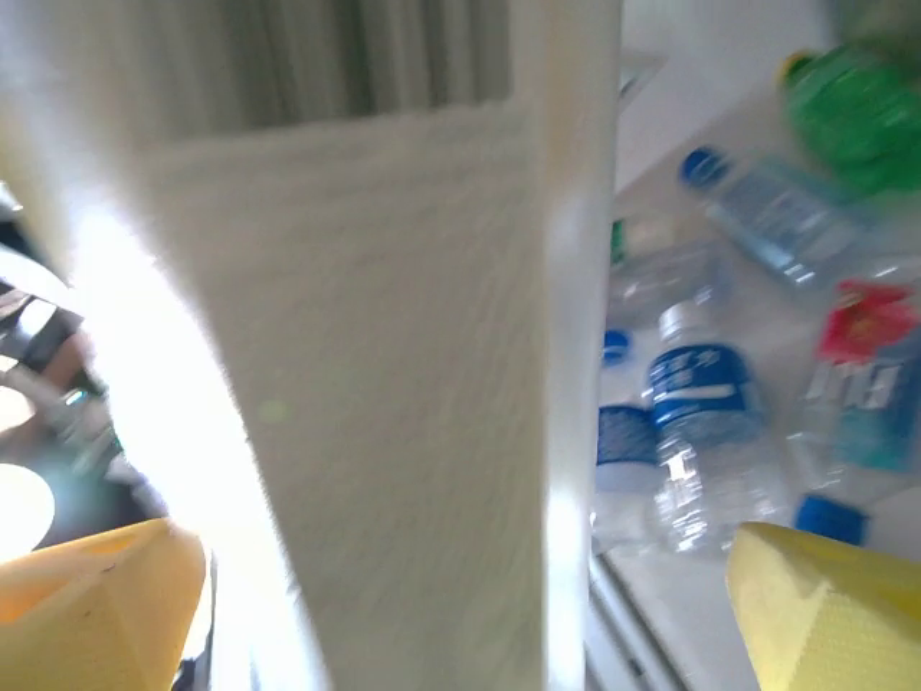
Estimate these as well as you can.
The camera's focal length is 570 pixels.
How would you describe where the green bottle is, relative to the fingers, on all three gripper axes?
Options: 236 mm to the left, then 52 mm up, then 305 mm forward | 236 mm to the left, then 52 mm down, then 305 mm forward | 236 mm to the right, then 52 mm up, then 305 mm forward | 236 mm to the right, then 52 mm down, then 305 mm forward
=> 236 mm to the right, then 52 mm up, then 305 mm forward
